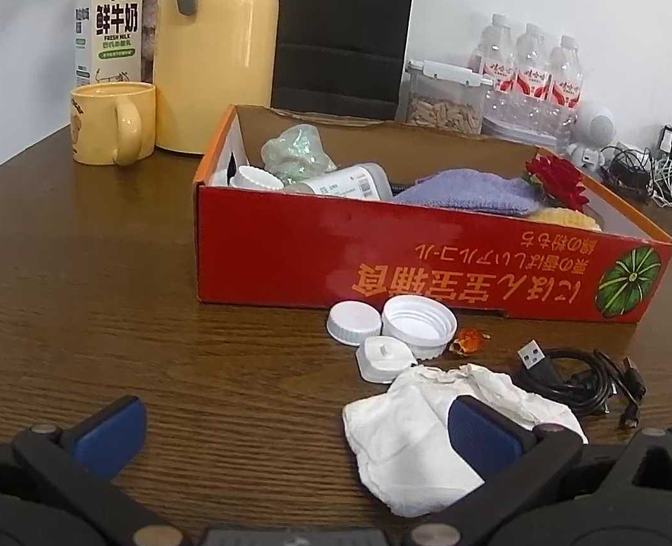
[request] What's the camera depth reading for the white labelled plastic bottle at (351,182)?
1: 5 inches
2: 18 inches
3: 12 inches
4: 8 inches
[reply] 3
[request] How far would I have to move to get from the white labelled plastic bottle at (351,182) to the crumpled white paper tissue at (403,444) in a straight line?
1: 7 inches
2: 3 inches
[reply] 1
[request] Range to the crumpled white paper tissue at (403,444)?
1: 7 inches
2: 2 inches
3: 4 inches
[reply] 1
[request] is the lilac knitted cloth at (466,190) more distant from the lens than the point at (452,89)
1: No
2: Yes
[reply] 1
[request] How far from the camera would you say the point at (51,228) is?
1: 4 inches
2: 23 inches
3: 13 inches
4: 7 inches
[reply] 3
